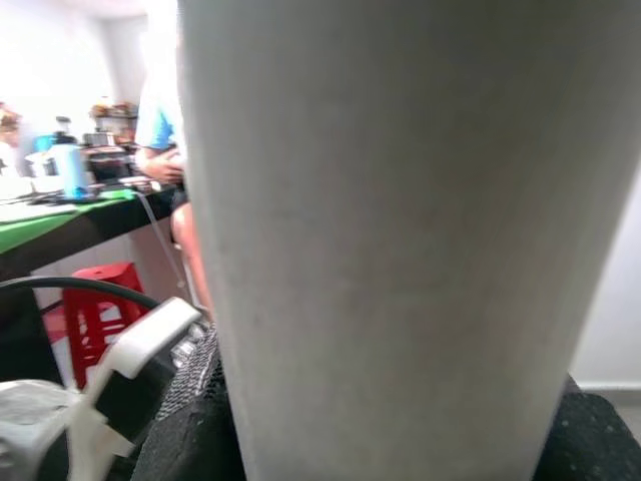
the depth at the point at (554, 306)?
Roughly 5.5 cm

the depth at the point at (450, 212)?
Roughly 4.7 cm

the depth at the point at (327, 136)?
Roughly 4.6 cm

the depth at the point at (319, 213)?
Roughly 5.0 cm

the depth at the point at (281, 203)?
Roughly 5.1 cm

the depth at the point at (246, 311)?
Roughly 6.0 cm

